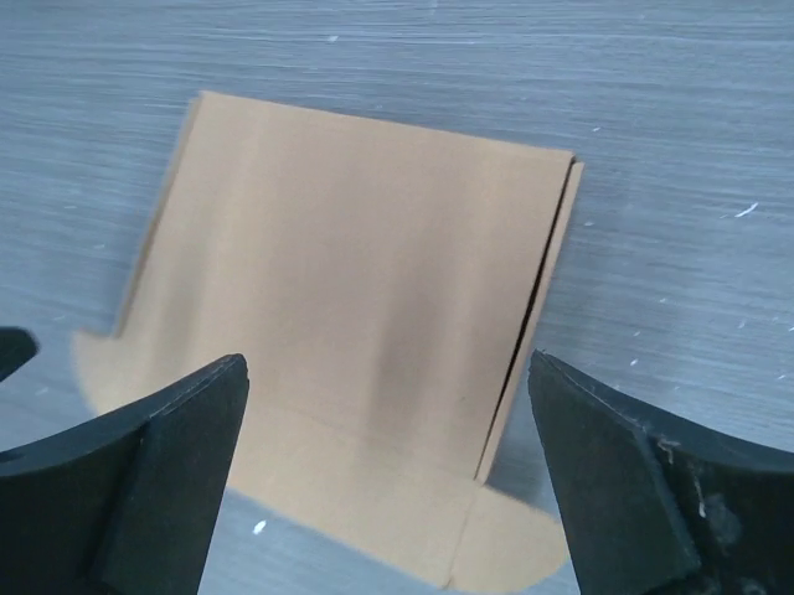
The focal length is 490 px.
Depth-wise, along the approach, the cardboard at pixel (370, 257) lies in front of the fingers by 12 cm.
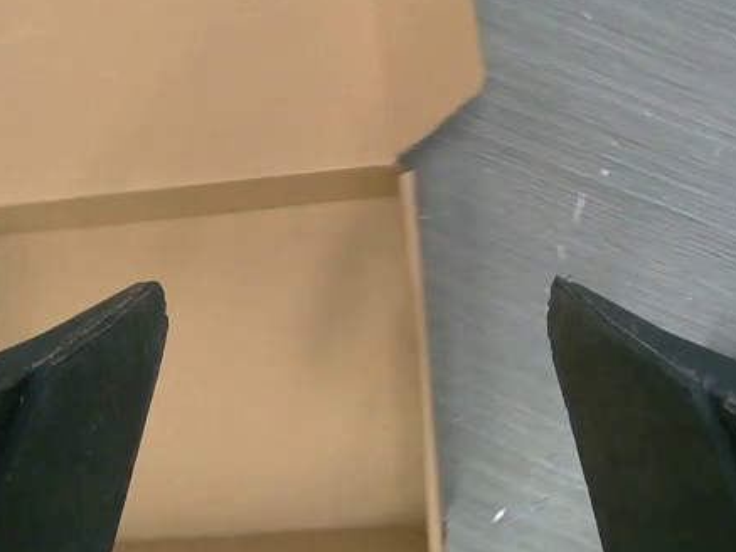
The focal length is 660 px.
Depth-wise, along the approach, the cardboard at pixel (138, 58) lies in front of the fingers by 19 cm.
